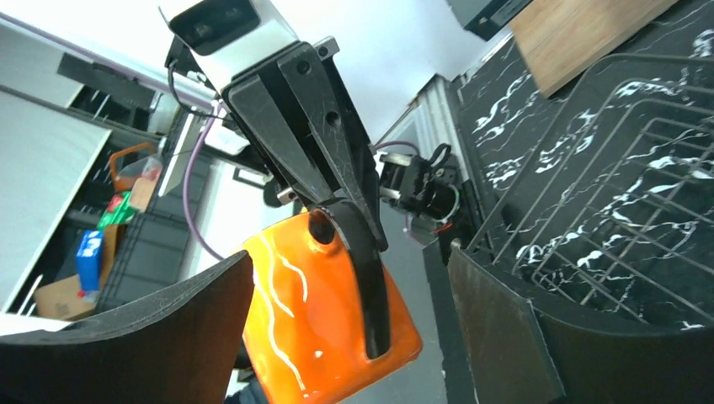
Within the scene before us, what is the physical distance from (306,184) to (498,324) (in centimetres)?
13.8

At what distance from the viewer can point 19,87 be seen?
8.217 ft

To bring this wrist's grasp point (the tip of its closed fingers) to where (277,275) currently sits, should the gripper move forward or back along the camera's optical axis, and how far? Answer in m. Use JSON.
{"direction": "forward", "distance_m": 0.020}

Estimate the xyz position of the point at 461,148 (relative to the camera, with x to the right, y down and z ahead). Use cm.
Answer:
(18.3, -10.0, 64.0)

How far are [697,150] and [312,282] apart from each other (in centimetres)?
39.9

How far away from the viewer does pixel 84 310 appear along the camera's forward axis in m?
1.923

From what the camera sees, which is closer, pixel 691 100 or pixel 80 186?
pixel 691 100

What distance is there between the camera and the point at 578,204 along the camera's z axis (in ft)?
1.401

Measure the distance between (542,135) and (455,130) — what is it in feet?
0.618

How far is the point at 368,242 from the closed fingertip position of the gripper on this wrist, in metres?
0.013

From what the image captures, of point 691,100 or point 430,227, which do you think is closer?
point 691,100

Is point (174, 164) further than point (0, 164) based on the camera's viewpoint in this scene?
No

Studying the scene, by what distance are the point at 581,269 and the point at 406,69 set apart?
531mm

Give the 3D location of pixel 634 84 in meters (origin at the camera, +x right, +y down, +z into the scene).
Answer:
(0.319, -0.140, 0.416)

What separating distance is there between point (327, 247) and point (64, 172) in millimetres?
2957

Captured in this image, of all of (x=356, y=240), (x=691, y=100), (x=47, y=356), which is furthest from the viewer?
(x=691, y=100)

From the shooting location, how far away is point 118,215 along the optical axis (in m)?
2.148

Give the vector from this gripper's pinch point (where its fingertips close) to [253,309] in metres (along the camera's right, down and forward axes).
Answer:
(-0.041, 0.031, 0.023)

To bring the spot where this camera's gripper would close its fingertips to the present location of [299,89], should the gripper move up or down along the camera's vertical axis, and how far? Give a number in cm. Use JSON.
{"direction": "up", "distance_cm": 8.3}

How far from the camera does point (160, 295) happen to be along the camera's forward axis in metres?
0.094

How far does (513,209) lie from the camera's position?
50.5 cm

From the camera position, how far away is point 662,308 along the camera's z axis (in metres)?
0.328

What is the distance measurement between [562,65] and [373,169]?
400mm

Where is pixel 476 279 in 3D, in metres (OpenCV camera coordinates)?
(0.037, 0.023, 0.115)

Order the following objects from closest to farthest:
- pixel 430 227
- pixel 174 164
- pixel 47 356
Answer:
pixel 47 356
pixel 430 227
pixel 174 164

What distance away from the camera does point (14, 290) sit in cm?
198.2

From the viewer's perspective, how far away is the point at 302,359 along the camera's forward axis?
0.158 m
